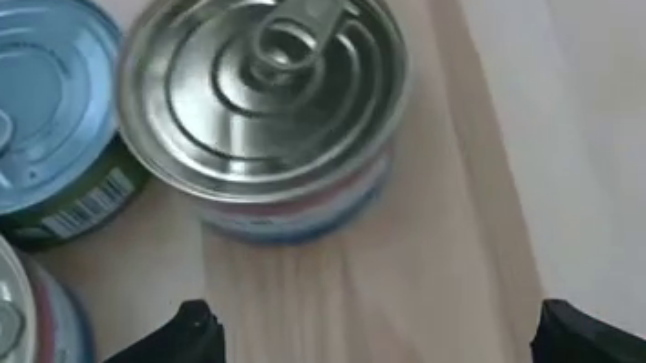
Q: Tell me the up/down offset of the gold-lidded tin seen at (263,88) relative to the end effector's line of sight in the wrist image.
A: 36 mm up.
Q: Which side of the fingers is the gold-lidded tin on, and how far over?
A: 27 mm to the left.
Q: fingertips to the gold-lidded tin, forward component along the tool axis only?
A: 77 mm.
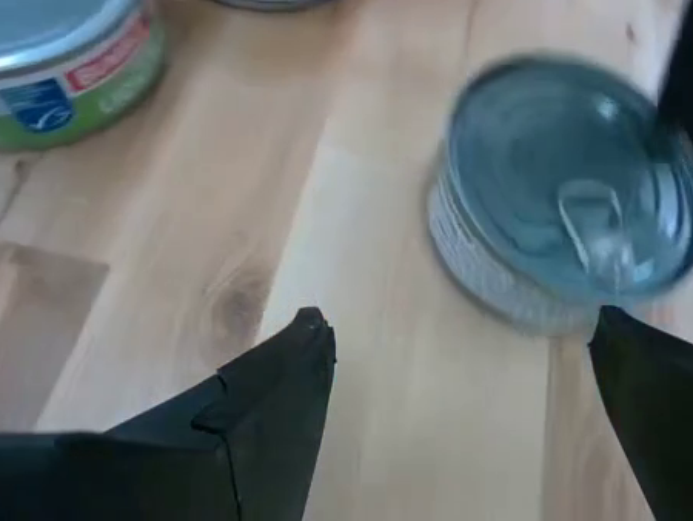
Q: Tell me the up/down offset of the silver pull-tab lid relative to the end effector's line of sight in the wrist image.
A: 22 mm up.
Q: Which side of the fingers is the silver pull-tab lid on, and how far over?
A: 33 mm to the right.
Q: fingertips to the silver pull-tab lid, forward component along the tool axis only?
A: 45 mm.
